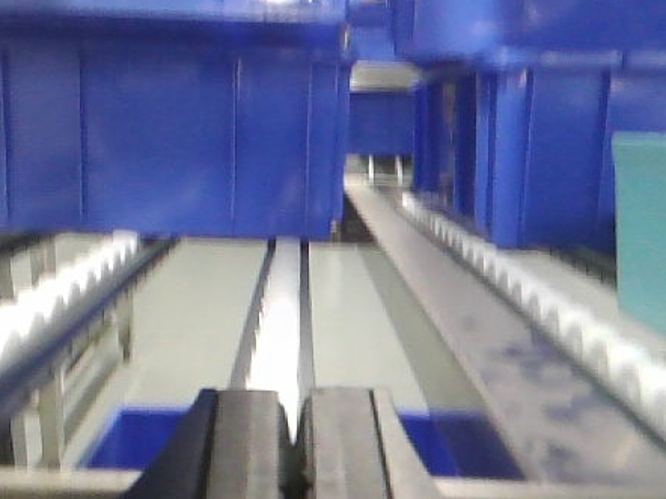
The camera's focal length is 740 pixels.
**Tell me how far into the scene the spot at [615, 62] sits, measured from the camera. Answer in mm. Leave out the unit.**
610

**Next, the distance between the spot at [88, 477] and the spot at [294, 89]. Answer in mm. Leave out the unit.**
484

**Could you check which is nearer to the camera, the spot at [294, 89] or the spot at [499, 388]?**
spot at [499, 388]

**Which of the spot at [544, 368] and the spot at [309, 165] is the camera farther from?**
spot at [309, 165]

**need distance the spot at [544, 368] to the spot at [249, 64]
Answer in mm. Leave out the unit.**
391

